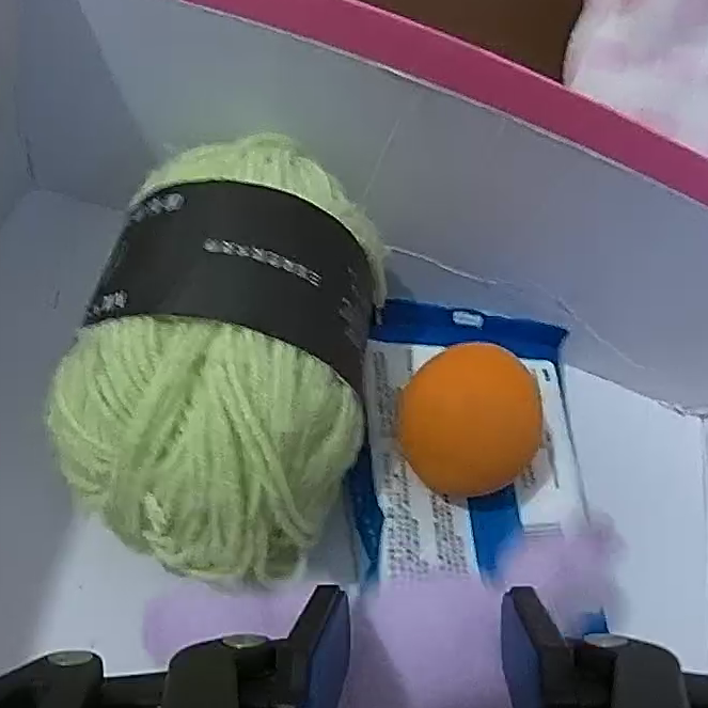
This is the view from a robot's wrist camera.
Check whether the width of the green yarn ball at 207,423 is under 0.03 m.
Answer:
No
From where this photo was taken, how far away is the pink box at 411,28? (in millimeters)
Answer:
184
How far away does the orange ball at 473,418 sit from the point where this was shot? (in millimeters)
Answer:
207
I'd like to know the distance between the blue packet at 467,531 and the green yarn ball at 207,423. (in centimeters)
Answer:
8.1
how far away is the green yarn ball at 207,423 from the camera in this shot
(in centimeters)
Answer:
16.7
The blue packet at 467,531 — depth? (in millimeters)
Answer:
217
